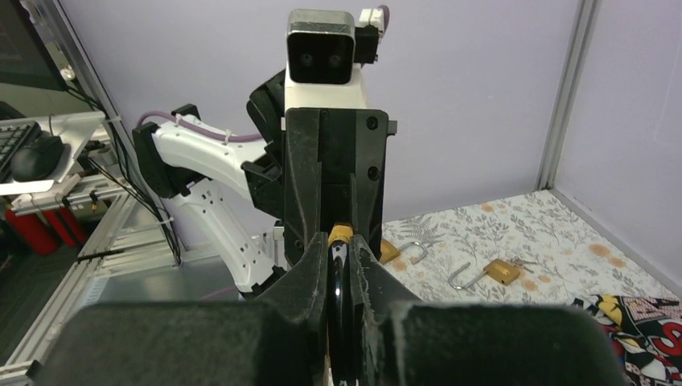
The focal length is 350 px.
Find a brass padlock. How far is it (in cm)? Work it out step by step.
Pixel: (505, 273)
Edges: (488, 264), (515, 278)
Span in pixels = √((515 - 488)² + (278 - 264)²) = 30 px
True span ≈ 5.9 cm
Depth = focal length · true span / span in pixels = 350 · 5.9 / 30 = 68.8 cm
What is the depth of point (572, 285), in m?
0.69
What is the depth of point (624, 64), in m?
0.69
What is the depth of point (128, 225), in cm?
103.6
